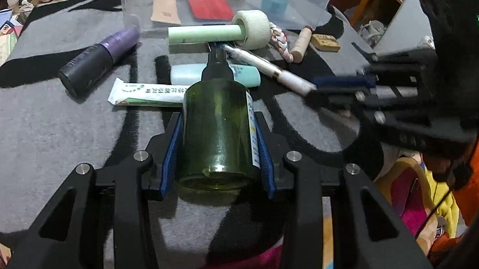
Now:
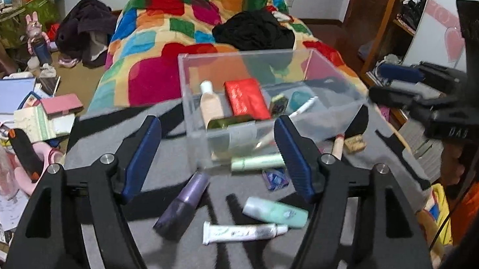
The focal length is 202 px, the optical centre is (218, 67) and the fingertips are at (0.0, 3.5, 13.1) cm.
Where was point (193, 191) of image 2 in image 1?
[116, 40]
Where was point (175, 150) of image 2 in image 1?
[116, 19]
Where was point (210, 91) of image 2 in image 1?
out of view
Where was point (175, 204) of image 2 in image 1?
[90, 49]
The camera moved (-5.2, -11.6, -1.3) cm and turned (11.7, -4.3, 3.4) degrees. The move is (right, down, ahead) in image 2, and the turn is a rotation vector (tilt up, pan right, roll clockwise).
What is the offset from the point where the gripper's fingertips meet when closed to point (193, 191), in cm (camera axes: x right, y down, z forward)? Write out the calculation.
Same point in image 1: (116, 40)
Lens distortion: too large to triangulate
Estimated depth: about 18.1 cm
Right of the camera: about -2.6 cm
Down from the camera: about 13.0 cm
From the fingertips = (right, down, depth) - fingertips = (-2.6, 13.0, 18.1) - (0.0, 3.5, 13.1) = (-2.6, 9.5, 5.0) cm
Between the fingers? no
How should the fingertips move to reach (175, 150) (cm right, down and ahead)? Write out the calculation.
Same point in image 1: (116, 19)
Lens distortion: too large to triangulate
Estimated depth: about 24.6 cm
Right of the camera: about -5.7 cm
Down from the camera: about 11.1 cm
From the fingertips = (right, down, depth) - fingertips = (-5.7, 11.1, 24.6) - (0.0, 3.5, 13.1) = (-5.7, 7.6, 11.5) cm
Between the fingers? no
